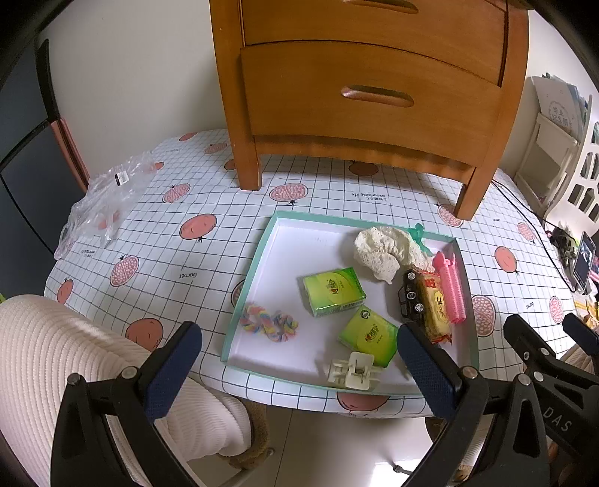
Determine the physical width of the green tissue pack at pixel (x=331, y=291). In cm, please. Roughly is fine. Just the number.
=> 7
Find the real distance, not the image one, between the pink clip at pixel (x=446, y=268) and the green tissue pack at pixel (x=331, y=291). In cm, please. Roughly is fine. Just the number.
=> 17
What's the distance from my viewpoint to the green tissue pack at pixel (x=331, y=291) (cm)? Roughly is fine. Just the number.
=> 27
